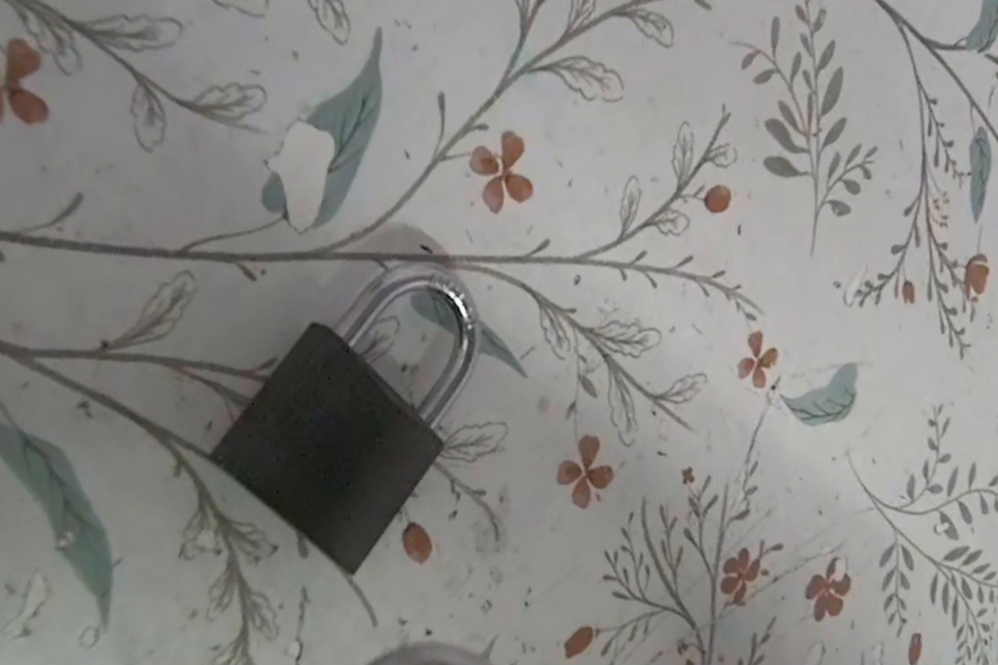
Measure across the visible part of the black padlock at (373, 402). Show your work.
Actual size ≈ 3.2 cm
Edge pixels: (294, 344), (441, 453)
Size in the image = sqrt((441 - 294)^2 + (453 - 344)^2) = 183 px
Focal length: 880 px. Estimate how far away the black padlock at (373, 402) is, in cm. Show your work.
Distance = focal length * actual size / size in the image = 880 * 3.2 / 183 = 15.4 cm
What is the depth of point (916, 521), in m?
0.253
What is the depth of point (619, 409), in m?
0.193
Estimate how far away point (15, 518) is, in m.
0.138
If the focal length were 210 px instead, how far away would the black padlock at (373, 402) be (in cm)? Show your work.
Distance = focal length * actual size / size in the image = 210 * 3.2 / 183 = 3.7 cm
